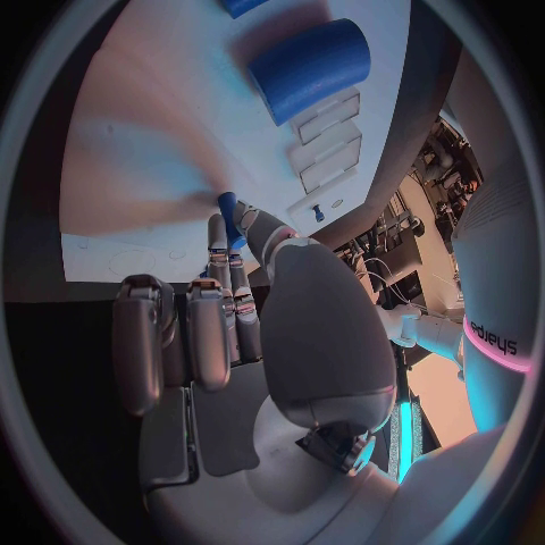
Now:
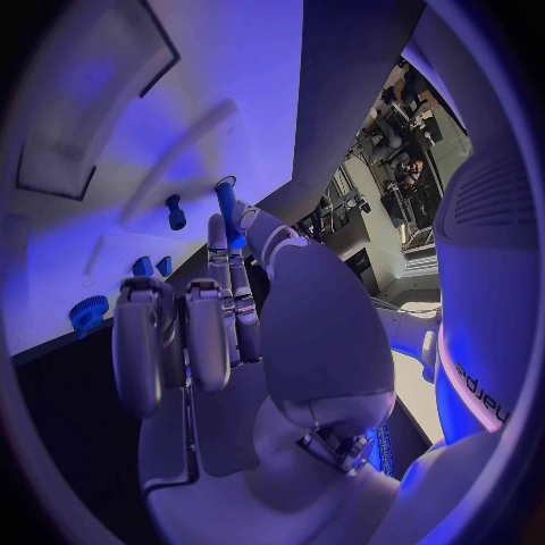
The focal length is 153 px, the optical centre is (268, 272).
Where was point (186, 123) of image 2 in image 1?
[336, 175]
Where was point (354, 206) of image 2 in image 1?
[407, 227]
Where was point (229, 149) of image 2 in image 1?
[344, 187]
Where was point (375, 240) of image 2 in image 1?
[427, 263]
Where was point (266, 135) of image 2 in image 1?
[359, 181]
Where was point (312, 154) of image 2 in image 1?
[377, 188]
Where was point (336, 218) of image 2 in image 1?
[389, 238]
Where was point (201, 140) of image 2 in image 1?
[338, 183]
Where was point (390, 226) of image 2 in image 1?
[443, 250]
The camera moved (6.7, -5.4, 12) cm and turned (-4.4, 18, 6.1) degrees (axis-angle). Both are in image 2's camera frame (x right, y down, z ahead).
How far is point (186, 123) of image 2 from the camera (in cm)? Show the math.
Match in image 1: (336, 175)
Lens distortion: too large to triangulate
Depth by eye ~ 6.4 cm
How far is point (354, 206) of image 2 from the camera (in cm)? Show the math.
Match in image 1: (407, 227)
Lens distortion: too large to triangulate
Depth by eye ~ 132.6 cm
